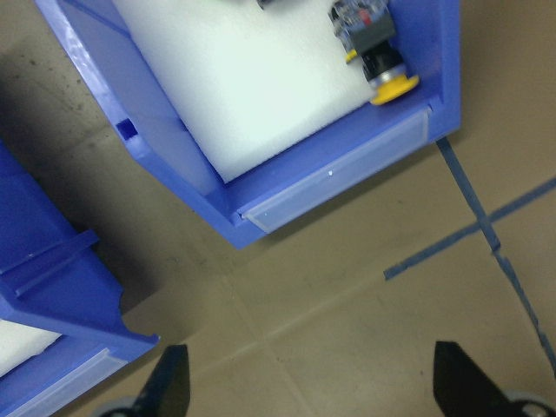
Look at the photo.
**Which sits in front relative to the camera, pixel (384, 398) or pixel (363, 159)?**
Pixel (363, 159) is closest.

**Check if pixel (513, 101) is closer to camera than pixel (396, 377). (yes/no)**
yes

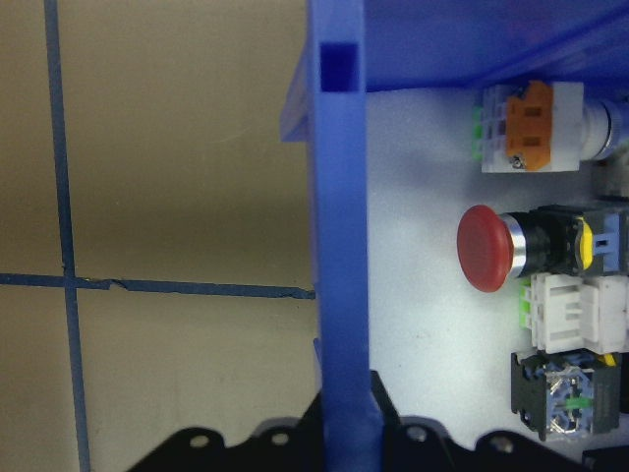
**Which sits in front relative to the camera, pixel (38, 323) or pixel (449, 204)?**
Pixel (449, 204) is closest.

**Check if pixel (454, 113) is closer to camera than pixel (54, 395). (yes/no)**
yes

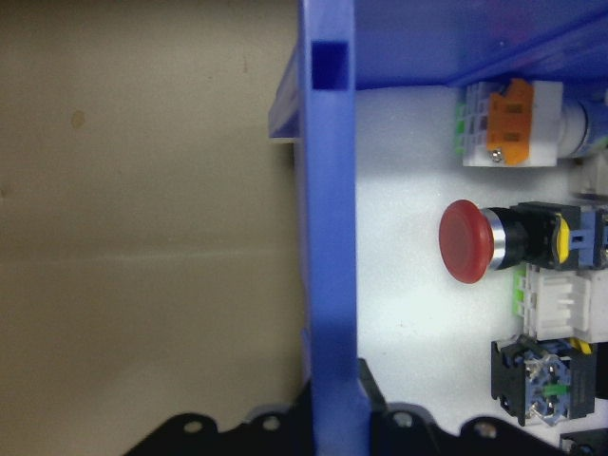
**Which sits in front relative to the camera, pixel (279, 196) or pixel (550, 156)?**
Pixel (550, 156) is closest.

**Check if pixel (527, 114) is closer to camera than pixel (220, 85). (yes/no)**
yes

